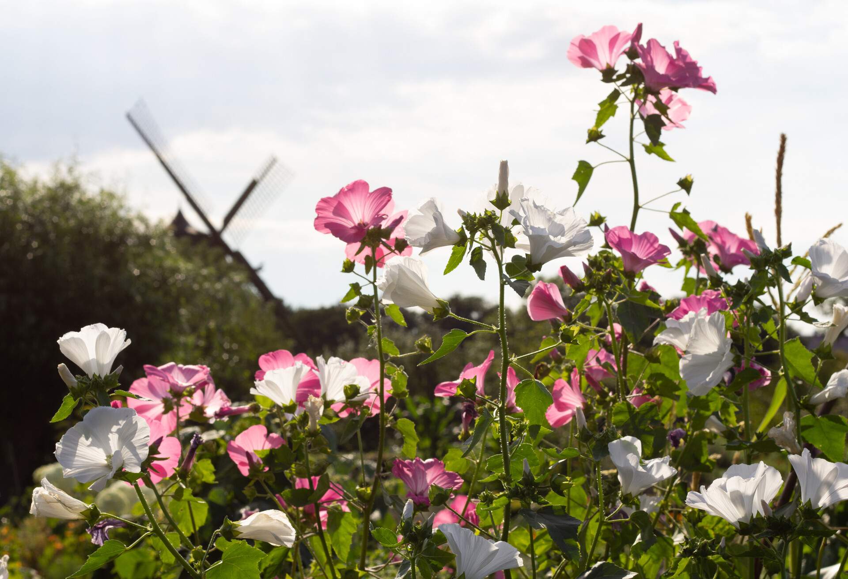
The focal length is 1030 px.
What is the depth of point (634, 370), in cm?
99.1
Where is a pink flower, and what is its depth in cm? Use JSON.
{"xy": [671, 69], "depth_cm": 96.1}
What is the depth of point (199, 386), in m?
1.010
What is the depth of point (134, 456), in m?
0.708
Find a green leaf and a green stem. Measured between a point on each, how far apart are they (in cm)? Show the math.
Green leaf: pixel (447, 345), depth: about 73.7 cm
Green stem: pixel (382, 430), depth: about 85.8 cm
Difference in the image plane: about 9.2 cm
Depth difference = 85.8 - 73.7 = 12.1 cm
Straight-line distance = sqrt(difference in the image plane^2 + depth difference^2) = sqrt(9.2^2 + 12.1^2) = 15.2 cm
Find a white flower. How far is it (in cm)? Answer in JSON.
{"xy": [738, 493], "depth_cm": 72.3}
